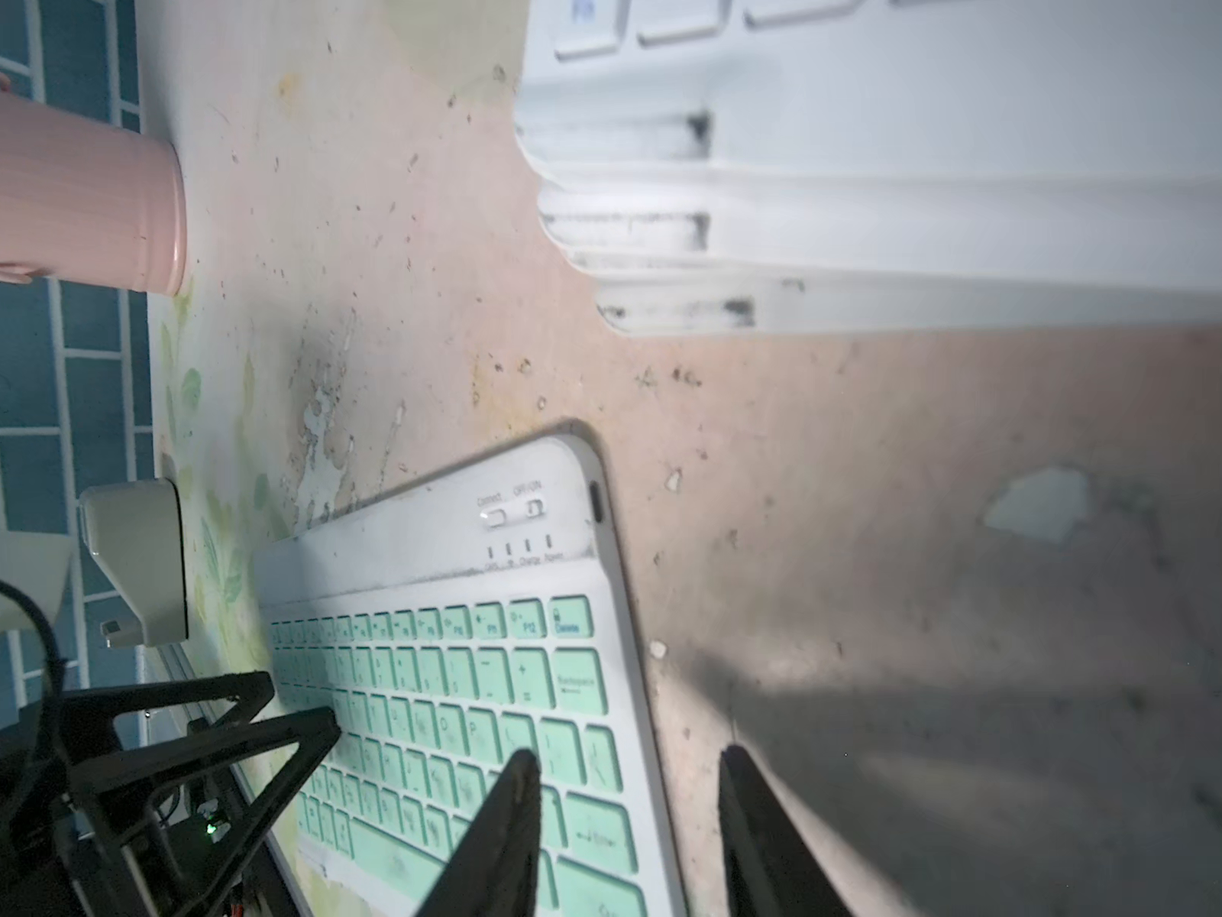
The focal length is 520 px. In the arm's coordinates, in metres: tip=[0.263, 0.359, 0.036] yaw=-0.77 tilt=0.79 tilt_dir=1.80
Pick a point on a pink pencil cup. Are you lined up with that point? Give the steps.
Pink pencil cup: pixel (34, 174)
Spot straight below the gripper: (683, 721)
Offset right in the image ≈ -0.351 m
Offset up in the image ≈ 0.182 m
Image right, in the arm's axes = (cos(yaw), sin(yaw)) = (cos(-0.77), sin(-0.77)) = (0.718, -0.696)
Image up, in the arm's axes = (-sin(yaw), cos(yaw)) = (0.696, 0.718)
Move = offset right · image right + offset up · image up = -0.351 · (0.718, -0.696) + 0.182 · (0.696, 0.718) = (-0.125, 0.375) m
Goal = tip + move = (0.263, 0.359) + (-0.125, 0.375) = (0.138, 0.734) m
Length of the move = √((-0.125)² + 0.375²) = 0.395 m
Lined up (within 0.02 m)? 0.395 ≥ 0.02, so no
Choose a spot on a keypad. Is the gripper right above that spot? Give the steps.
Keypad: pixel (447, 675)
Spot straight below the gripper: (683, 721)
Offset right in the image ≈ -0.085 m
Offset up in the image ≈ -0.014 m, ignoring height (the point only appears above the landing spot because of the viewpoint)
Image right, in the arm's axes = (cos(yaw), sin(yaw)) = (cos(-0.77), sin(-0.77)) = (0.718, -0.696)
Image up, in the arm's axes = (-sin(yaw), cos(yaw)) = (0.696, 0.718)
Move = offset right · image right + offset up · image up = -0.085 · (0.718, -0.696) + (-0.014) · (0.696, 0.718) = (-0.071, 0.049) m
Goal = tip + move = (0.263, 0.359) + (-0.071, 0.049) = (0.192, 0.408) m
Length of the move = √((-0.071)² + 0.049²) = 0.086 m
Lined up (within 0.02 m)? 0.086 ≥ 0.02, so no
